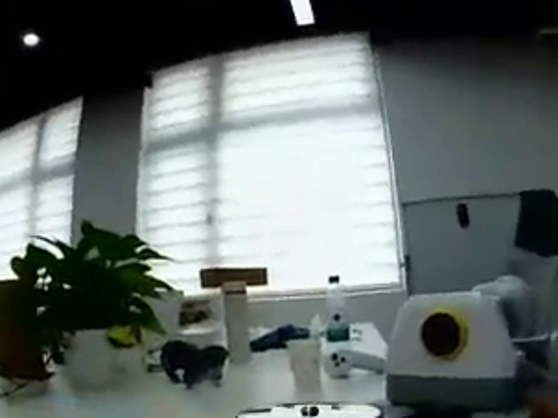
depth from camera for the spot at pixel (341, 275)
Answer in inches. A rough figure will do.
Approximately 89 inches.

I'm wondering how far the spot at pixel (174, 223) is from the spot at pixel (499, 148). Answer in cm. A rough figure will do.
Approximately 214 centimeters.

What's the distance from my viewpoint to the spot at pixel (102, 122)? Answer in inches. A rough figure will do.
Approximately 112 inches.

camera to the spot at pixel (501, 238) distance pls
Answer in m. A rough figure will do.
Approximately 1.77 meters.

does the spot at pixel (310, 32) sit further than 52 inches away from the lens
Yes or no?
Yes.

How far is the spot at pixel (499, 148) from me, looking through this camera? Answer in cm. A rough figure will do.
Approximately 204 centimeters.

